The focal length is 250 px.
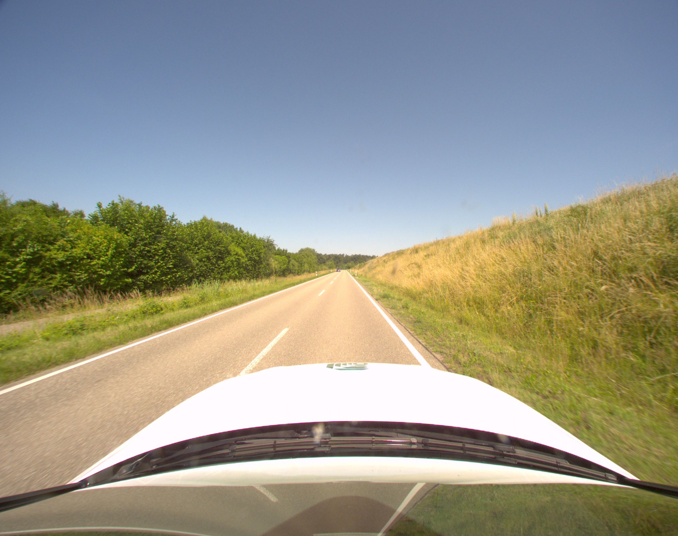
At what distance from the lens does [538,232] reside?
11236 millimetres

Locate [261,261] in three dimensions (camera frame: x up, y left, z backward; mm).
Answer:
(668, 12022, -36905)

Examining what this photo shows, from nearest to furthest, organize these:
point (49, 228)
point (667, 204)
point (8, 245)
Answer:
point (667, 204) → point (8, 245) → point (49, 228)

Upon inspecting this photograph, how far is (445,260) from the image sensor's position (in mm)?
16820

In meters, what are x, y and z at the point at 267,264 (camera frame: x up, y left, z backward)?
(0.38, 12.04, -40.29)

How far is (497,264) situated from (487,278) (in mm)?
659

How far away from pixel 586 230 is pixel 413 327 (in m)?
5.97

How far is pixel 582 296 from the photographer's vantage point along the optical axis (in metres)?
5.92

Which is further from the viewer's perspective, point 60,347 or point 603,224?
point 603,224

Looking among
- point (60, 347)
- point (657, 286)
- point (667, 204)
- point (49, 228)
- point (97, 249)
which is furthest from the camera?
point (97, 249)

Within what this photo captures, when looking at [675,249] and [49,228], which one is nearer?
[675,249]

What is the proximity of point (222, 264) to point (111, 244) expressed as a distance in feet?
38.7

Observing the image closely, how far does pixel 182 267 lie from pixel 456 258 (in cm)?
2015

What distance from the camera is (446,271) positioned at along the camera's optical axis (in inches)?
497

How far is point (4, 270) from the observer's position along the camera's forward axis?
949 centimetres

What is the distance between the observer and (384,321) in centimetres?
719

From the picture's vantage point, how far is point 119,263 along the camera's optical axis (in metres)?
14.2

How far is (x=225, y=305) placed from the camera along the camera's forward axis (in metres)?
10.1

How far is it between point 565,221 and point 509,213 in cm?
526

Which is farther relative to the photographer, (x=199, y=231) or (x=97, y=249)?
(x=199, y=231)

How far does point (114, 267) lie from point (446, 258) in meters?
19.3

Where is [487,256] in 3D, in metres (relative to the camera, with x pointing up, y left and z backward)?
(0.47, -6.64, -11.70)

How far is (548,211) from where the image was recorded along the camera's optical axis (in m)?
14.4
